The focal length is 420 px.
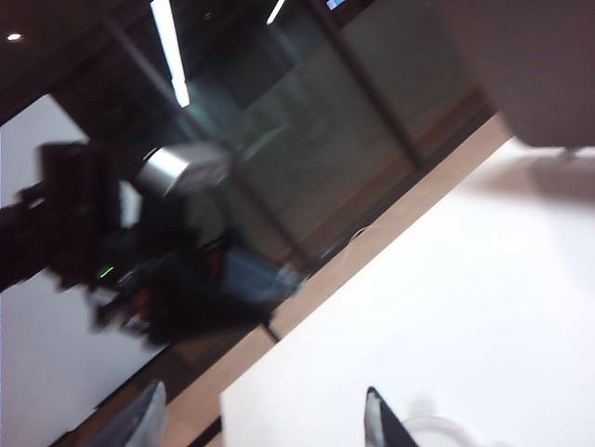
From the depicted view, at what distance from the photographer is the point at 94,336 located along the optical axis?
4.609 ft

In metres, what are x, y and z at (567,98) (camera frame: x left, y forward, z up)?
(-0.346, 0.554, 0.162)

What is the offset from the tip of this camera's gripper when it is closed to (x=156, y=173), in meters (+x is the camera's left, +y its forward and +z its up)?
(0.090, 0.190, 0.070)

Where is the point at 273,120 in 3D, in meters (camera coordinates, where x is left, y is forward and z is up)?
(0.190, 2.765, 0.664)

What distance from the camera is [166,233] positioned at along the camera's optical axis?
32.6 centimetres

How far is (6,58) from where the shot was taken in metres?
2.375

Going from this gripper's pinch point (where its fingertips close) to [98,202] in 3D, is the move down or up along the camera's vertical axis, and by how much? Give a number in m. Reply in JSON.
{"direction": "up", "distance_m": 0.052}

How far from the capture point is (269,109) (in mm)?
2749

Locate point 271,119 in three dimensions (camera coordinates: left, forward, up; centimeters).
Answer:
(20.2, 276.1, 66.9)

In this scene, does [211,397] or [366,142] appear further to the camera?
[366,142]

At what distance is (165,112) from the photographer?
2.618m

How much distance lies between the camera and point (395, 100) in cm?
289.0

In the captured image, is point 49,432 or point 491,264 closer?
point 491,264

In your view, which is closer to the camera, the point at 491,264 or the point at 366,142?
the point at 491,264

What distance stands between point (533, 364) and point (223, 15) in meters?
2.702

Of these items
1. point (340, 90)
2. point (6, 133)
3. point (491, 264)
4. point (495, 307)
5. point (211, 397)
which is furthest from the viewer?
point (340, 90)

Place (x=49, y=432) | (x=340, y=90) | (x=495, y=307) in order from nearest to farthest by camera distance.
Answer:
(x=495, y=307) < (x=49, y=432) < (x=340, y=90)

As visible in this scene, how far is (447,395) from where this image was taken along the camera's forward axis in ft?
1.545

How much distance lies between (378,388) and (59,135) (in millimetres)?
1222

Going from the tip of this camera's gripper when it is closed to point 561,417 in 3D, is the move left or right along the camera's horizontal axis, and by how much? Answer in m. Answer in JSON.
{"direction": "right", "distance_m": 0.237}

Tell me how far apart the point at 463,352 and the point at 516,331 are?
0.064m

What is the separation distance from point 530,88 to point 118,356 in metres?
1.416

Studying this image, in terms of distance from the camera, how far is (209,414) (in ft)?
6.449

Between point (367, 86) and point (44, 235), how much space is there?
108.07 inches

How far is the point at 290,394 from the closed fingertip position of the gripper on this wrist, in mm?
617

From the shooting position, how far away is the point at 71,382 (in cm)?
140.8

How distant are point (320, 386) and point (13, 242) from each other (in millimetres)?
453
